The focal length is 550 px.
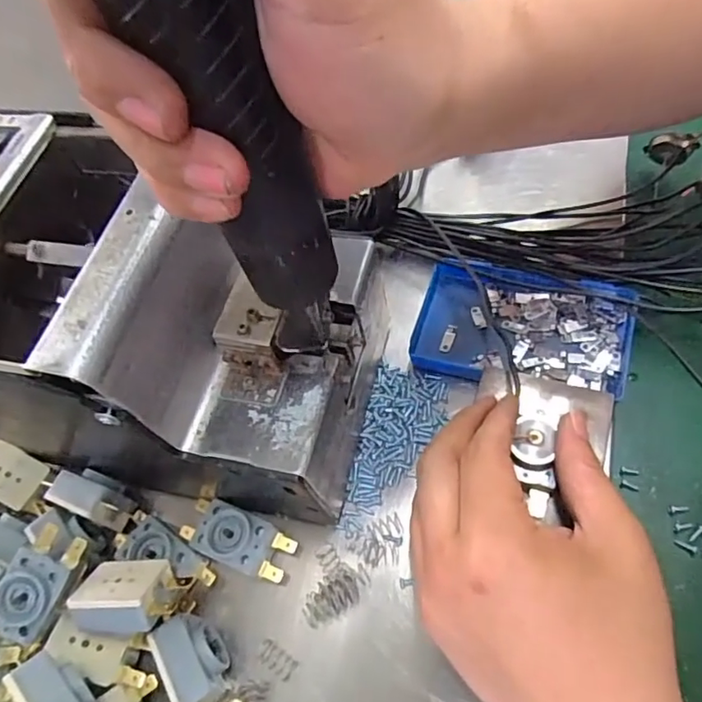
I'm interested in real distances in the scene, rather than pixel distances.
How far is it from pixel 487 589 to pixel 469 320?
169mm

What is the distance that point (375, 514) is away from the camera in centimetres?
27.8

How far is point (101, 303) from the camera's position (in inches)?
7.45

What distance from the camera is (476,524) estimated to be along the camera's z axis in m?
0.196

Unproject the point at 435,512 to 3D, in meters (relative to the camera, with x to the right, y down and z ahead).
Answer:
(0.033, 0.064, 0.215)

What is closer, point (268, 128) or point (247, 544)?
point (268, 128)

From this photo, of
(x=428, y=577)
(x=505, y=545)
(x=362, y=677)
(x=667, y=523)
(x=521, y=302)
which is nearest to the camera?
(x=505, y=545)

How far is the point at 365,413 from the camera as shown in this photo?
304 millimetres

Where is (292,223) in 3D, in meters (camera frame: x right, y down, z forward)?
(-0.018, -0.038, 0.169)

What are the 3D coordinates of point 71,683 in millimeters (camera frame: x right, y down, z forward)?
(-115, 137, 229)

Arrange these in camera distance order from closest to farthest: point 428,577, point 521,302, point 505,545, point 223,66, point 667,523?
point 223,66 < point 505,545 < point 428,577 < point 667,523 < point 521,302

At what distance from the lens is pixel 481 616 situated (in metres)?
0.193

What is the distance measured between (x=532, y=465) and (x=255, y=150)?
0.172 m

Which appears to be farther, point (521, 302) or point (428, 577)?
point (521, 302)

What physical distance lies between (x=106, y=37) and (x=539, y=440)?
20.8 cm

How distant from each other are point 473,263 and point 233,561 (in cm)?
20.8

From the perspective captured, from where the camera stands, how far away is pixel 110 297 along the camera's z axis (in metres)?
0.191

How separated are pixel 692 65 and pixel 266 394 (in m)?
0.234

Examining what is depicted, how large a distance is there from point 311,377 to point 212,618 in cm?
13.7

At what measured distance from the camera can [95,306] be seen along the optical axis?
0.620 feet

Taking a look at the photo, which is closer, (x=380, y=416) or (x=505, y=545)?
(x=505, y=545)

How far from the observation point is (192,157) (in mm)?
138

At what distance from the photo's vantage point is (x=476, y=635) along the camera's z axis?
196 mm
